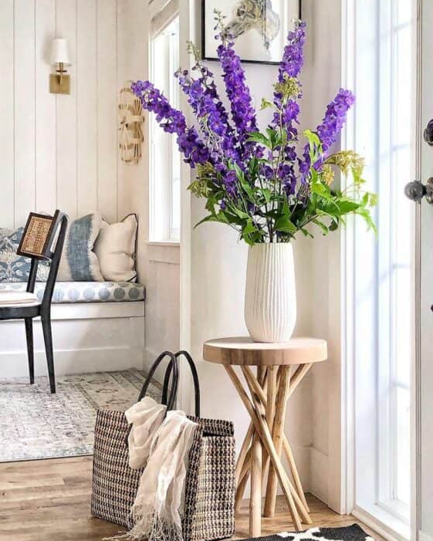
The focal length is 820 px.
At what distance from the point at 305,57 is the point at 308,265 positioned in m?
0.73

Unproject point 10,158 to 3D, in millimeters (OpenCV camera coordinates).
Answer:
(-1487, -808, 5862)

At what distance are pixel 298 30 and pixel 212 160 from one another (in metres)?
0.48

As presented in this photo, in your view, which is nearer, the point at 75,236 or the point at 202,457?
the point at 202,457

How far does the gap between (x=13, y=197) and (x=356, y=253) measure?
382cm

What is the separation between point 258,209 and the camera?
2.48 metres

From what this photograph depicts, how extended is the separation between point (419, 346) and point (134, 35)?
4118 mm

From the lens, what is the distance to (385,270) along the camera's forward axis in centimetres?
262

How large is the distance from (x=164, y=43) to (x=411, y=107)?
10.1 ft

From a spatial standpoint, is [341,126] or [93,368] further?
[93,368]

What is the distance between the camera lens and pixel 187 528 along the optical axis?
91.9 inches

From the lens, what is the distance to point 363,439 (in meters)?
2.63

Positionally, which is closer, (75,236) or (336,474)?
(336,474)

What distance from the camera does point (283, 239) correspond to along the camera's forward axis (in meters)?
2.57

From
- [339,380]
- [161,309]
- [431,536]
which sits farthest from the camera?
[161,309]

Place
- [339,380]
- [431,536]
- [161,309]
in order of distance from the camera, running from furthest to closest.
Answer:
[161,309] > [339,380] > [431,536]

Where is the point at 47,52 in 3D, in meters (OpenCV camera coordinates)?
(-1.23, -1.58, 5.86)

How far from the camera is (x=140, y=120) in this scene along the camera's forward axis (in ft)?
18.2

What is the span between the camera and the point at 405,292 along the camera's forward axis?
2.57 m

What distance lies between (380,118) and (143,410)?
3.89ft

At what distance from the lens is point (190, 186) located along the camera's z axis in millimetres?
2509

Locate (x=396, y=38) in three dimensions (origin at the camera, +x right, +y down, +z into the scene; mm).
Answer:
(575, -742, 2590)

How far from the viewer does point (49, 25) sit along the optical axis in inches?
231
